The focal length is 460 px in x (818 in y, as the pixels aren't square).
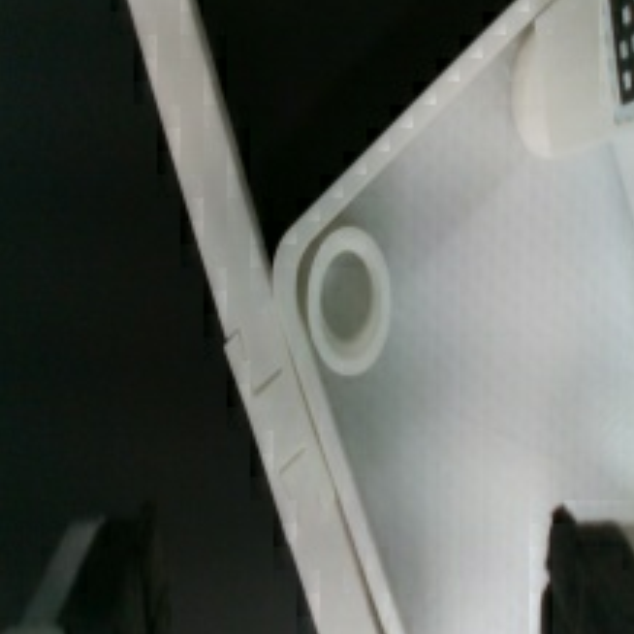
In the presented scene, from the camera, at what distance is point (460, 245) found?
0.672 ft

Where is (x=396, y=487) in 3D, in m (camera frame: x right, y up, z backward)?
(0.036, -0.043, -0.208)

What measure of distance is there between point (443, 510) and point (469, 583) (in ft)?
0.076

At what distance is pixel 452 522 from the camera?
8.28 inches

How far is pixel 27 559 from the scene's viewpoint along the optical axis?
0.211 meters

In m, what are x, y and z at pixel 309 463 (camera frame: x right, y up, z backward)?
(-0.003, -0.032, -0.180)

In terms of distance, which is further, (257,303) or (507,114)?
(507,114)

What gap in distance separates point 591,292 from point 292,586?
0.156 m

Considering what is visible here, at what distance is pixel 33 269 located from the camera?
0.204 meters

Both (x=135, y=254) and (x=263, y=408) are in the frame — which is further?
(x=135, y=254)

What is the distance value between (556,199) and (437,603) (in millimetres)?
116

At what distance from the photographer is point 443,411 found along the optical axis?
20.8 cm

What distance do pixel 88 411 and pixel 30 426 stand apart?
1.03 inches

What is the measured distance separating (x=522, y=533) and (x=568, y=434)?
3.3 cm

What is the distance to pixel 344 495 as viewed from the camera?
181 millimetres

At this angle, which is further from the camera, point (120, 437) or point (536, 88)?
point (120, 437)

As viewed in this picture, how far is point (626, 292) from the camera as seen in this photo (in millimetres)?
207

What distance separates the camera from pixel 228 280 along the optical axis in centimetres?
17.7

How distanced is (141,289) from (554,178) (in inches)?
7.31

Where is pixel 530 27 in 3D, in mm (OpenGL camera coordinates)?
(87, 66, -185)

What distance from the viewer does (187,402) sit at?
208 millimetres
